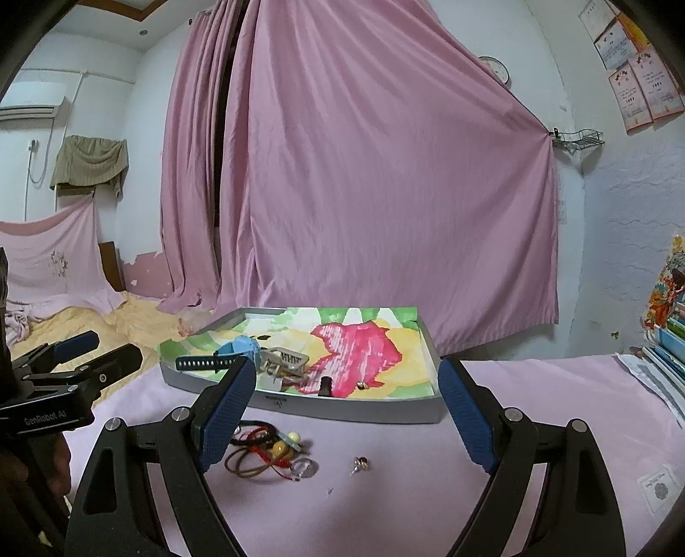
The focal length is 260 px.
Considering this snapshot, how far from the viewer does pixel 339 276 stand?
3.551 ft

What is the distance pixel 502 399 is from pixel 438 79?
48.08 inches

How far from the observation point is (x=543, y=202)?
847 mm

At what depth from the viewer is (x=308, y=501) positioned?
148mm

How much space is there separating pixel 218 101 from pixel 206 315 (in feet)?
4.149

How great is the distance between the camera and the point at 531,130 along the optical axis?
78.2 centimetres

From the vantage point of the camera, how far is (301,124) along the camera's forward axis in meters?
1.010

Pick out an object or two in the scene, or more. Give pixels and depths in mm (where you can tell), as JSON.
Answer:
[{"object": "blue watch", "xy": [240, 349]}, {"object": "small black clip", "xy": [326, 386], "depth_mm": 293}, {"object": "grey tray", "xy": [351, 407], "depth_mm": 229}, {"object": "small earring", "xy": [360, 465], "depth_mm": 181}, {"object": "tiny earring", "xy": [362, 386], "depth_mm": 293}]

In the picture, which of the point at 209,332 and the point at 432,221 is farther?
the point at 432,221

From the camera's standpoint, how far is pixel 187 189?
51.05 inches

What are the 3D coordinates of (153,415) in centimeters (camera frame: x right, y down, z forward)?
(-21.7, 14.3, 21.5)

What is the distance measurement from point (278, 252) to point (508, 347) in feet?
3.838

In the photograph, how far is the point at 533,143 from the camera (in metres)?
0.796

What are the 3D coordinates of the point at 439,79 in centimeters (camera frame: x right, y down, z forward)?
(41.7, -92.1, 82.7)

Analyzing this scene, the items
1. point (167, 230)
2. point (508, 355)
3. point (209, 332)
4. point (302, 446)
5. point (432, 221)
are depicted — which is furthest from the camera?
point (167, 230)

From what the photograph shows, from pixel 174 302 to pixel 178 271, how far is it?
8.76 inches

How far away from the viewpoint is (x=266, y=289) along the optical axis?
3.409 feet

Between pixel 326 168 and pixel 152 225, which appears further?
pixel 152 225
